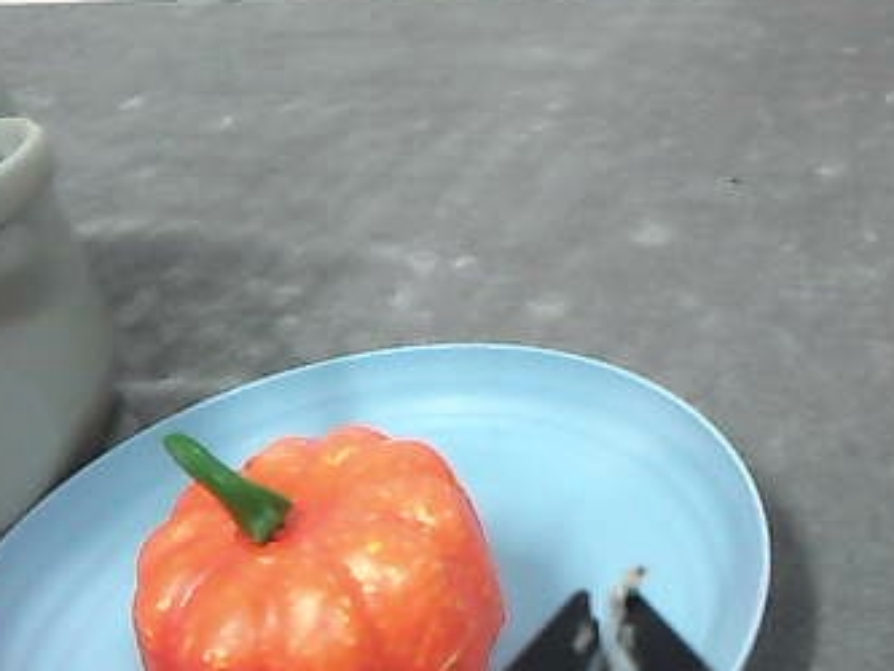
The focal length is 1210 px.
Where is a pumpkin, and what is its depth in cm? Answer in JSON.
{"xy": [320, 597], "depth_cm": 24.3}
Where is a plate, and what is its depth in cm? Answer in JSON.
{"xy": [613, 476], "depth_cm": 34.1}
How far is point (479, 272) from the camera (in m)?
0.471
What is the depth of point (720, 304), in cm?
42.6
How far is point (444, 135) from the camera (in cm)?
59.4
